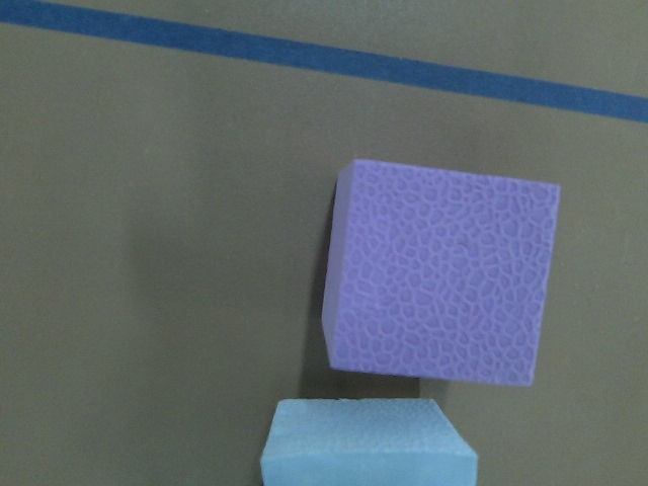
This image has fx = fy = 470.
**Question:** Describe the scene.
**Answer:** A purple block with a web-like raised texture sits on a plain grayish-brown surface. A blue stripe runs across the top of the view. A light blue object, possibly part of the gripper, pokes in at the bottom edge.

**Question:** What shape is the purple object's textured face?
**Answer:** Roughly square

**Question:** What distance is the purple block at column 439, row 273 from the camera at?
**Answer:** The distance between the lens and the purple block at column 439, row 273 is 13.4 centimetres.

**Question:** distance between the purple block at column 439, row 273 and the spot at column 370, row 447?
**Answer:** As the crow flies, the purple block at column 439, row 273 to the spot at column 370, row 447 is 5.4 centimetres.

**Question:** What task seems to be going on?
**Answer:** The gripper may be approaching the purple block to grasp or push it.

